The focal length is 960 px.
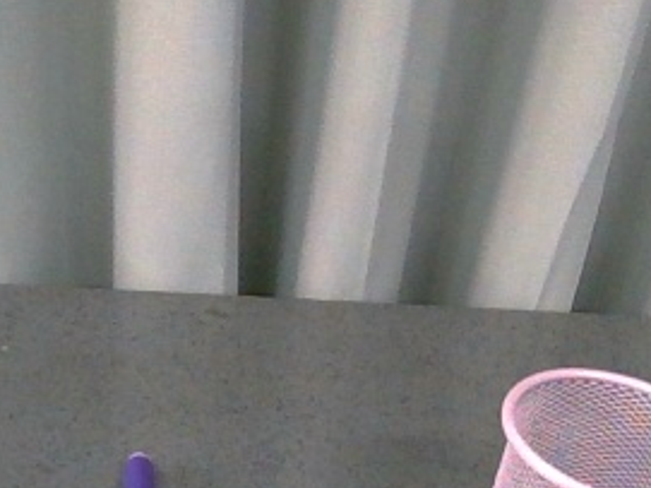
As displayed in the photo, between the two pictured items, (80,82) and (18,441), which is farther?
(80,82)

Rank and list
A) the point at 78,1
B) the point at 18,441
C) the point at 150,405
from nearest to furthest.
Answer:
the point at 18,441
the point at 150,405
the point at 78,1

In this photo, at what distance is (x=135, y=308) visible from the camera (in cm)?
63.8

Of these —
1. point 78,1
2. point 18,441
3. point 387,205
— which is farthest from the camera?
point 387,205

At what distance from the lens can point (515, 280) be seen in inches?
27.56

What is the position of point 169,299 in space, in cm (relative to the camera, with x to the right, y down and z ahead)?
(-10.8, 3.8, 65.8)

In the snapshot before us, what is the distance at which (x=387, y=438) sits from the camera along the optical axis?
0.538 metres

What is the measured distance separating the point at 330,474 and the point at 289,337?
5.61 inches

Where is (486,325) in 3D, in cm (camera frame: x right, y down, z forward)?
(10.7, 5.7, 67.4)

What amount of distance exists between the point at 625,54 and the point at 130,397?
0.355m

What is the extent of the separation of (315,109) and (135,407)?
22.6 centimetres

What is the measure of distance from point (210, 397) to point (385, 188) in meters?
0.186

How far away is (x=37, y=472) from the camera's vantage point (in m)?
0.470

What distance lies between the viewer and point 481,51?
65.8cm

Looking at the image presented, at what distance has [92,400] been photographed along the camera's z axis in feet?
1.752

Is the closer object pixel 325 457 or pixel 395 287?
pixel 325 457

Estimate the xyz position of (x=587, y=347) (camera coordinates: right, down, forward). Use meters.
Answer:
(0.171, 0.070, 0.666)

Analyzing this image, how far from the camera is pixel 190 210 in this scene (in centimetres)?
63.1

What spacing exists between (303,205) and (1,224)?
0.671ft

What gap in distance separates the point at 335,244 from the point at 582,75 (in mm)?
183

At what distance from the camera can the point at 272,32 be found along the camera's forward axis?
0.618 meters

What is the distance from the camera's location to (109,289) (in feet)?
2.163
